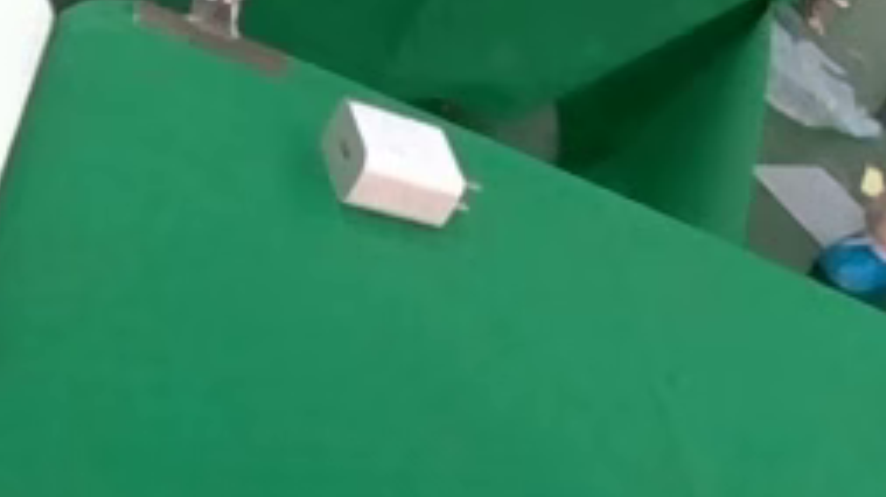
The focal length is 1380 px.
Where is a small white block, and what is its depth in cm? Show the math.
Position in the image: (393, 162)
Endpoints: (324, 144), (462, 185)
Span in the image = √((462 − 324)² + (185 − 144)²) = 144 px
Actual span ≈ 6.4 cm
Depth = focal length × actual span / span in the image = 1380 × 6.4 / 144 = 61.3 cm
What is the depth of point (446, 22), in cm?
116.6
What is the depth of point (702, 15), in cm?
120.8
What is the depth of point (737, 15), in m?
1.219
